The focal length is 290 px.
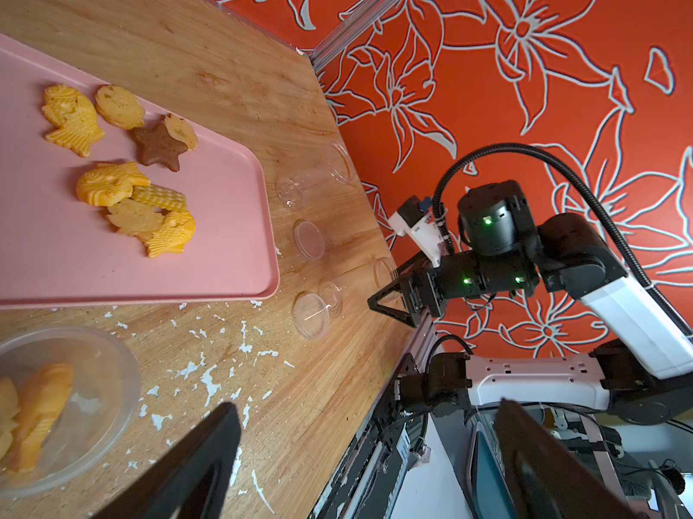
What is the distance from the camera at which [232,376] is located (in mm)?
334

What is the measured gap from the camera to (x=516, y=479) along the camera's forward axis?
3.24 inches

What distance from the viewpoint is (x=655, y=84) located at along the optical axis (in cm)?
51.1

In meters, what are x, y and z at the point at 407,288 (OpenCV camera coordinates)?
(0.085, 0.036, 0.394)

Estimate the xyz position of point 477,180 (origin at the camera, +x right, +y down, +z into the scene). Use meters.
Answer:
(0.331, -0.186, 0.708)

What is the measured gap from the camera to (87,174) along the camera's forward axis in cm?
26.9

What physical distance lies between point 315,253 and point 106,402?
31.8 centimetres

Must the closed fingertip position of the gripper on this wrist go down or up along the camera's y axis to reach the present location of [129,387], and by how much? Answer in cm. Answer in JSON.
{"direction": "down", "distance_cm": 5.3}

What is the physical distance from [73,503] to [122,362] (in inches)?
3.48

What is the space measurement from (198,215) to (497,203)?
345 mm

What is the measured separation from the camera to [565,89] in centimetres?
57.9

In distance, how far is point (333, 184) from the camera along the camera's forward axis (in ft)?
2.122

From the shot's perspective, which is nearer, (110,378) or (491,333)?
(110,378)

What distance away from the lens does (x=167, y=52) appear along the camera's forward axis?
40.6 cm

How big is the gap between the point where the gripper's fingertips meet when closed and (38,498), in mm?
258

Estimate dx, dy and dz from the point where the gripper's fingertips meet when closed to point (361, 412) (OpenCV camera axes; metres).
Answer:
(0.020, 0.185, 0.382)

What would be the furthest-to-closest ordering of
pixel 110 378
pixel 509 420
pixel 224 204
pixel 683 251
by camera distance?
pixel 683 251, pixel 224 204, pixel 110 378, pixel 509 420

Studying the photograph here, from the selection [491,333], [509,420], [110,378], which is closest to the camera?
[509,420]

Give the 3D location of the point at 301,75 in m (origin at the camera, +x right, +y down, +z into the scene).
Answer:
(-0.105, -0.411, 0.691)

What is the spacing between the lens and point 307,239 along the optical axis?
50.0 centimetres

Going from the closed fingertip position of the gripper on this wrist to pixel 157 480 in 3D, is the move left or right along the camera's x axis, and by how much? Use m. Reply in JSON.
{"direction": "left", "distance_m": 0.047}

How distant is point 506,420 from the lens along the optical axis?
0.285 feet

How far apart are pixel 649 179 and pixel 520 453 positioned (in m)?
0.767

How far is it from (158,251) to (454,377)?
0.474m

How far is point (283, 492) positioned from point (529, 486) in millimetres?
340

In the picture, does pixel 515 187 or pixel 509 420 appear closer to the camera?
pixel 509 420

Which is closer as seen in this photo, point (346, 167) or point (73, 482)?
point (73, 482)
